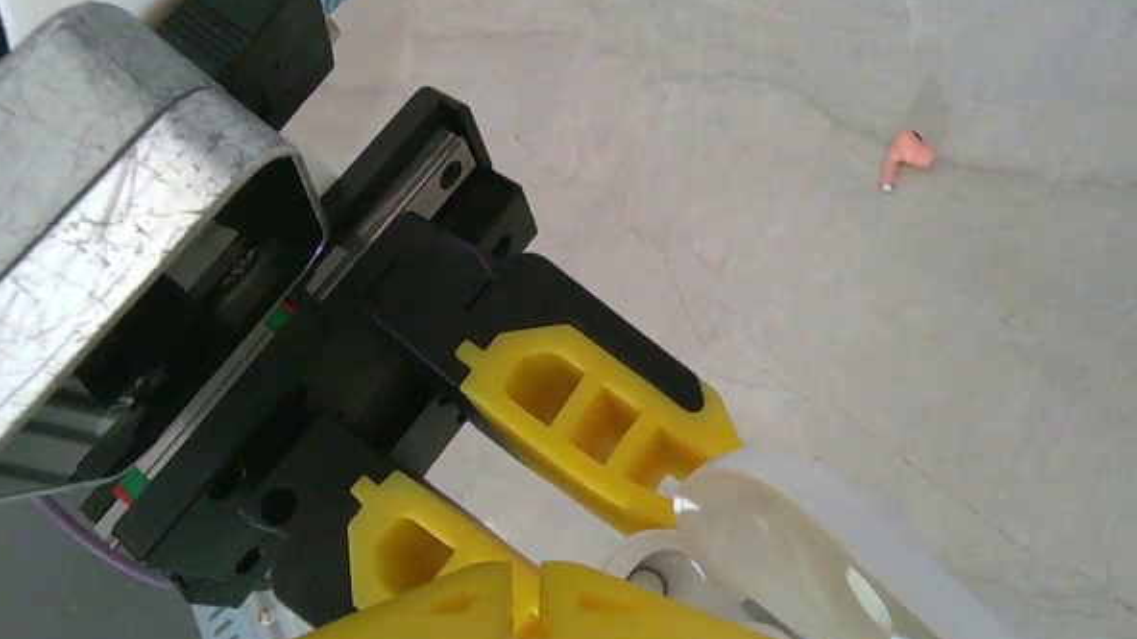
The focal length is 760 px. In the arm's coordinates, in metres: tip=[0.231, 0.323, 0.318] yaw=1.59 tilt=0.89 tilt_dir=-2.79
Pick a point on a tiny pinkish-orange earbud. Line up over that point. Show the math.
Tiny pinkish-orange earbud: at (909, 150)
Spot straight below the gripper: (765, 603)
Offset right in the picture: about 0.100 m
Offset up in the picture: about 0.215 m
Picture right, in the arm's axes = (cos(yaw), sin(yaw)) = (cos(1.59), sin(1.59)) = (-0.019, 1.000)
Picture up, in the arm's axes = (-sin(yaw), cos(yaw)) = (-1.000, -0.019)
Move = offset right * picture right + offset up * picture up = 0.100 * (-0.019, 1.000) + 0.215 * (-1.000, -0.019) = (-0.217, 0.096) m
Goal = tip + move = (0.231, 0.323) + (-0.217, 0.096) = (0.014, 0.419) m
Distance to move = sqrt((-0.217)^2 + 0.096^2) = 0.237 m
Lined up before the move (within 0.02 m)? 0.237 >= 0.02, so no
